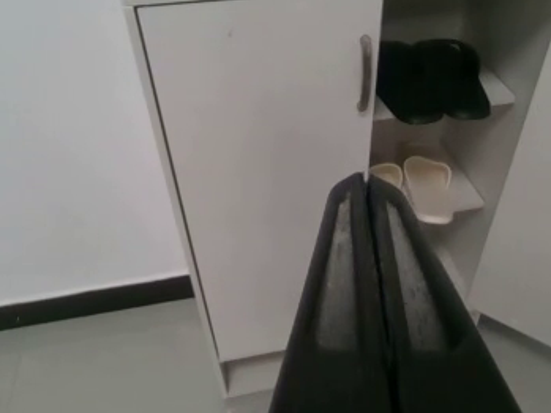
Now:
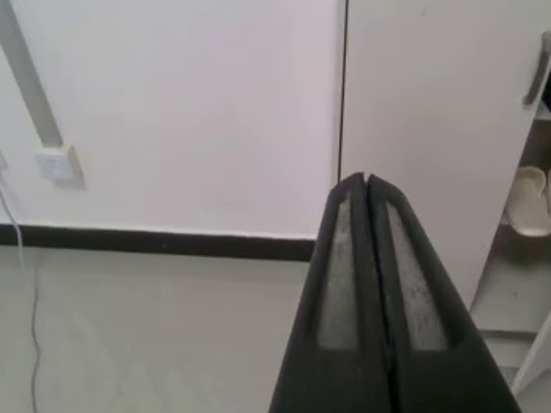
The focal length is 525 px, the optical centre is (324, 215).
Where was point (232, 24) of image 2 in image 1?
[32, 64]
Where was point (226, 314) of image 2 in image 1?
[102, 379]
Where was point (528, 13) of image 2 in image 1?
[339, 19]
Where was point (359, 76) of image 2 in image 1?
[175, 111]
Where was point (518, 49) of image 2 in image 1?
[339, 57]
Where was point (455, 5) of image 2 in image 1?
[261, 21]
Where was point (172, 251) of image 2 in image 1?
[27, 322]
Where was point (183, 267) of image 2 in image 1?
[43, 337]
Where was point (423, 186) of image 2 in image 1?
[277, 210]
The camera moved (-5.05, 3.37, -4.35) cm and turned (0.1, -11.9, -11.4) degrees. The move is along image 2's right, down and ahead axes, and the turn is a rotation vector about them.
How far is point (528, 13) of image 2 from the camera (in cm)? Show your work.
Same point in image 1: (339, 19)
Lens distortion: small
Without the rotation = (339, 19) rotated by (-0.1, 11.9, 11.4) degrees = (490, 31)
Shift in x = 490 - 528 = -38 px
Pixels from centre = 490 - 324 = 166 px
Depth = (focal length * move right - pixels from centre * move ahead) / shift = (525 * (-5.05) - 166 * (-4.35)) / (-38) = (-2651.25 - (-722.1)) / (-38) = -1929.15 / (-38) = 50.8 cm
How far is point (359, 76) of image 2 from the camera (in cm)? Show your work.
Same point in image 1: (175, 111)
Lens distortion: small
Without the rotation = (175, 111) rotated by (-0.1, 11.9, 11.4) degrees = (309, 99)
Shift in x = 309 - 359 = -50 px
Pixels from centre = 309 - 324 = -15 px
Depth = (focal length * move right - pixels from centre * move ahead) / shift = (525 * (-5.05) - (-15) * (-4.35)) / (-50) = (-2651.25 - 65.25) / (-50) = -2716.5 / (-50) = 54.3 cm
